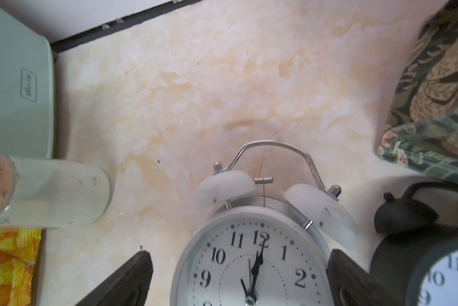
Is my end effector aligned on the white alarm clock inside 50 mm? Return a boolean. True
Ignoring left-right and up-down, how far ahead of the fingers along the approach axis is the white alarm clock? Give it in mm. 7 mm
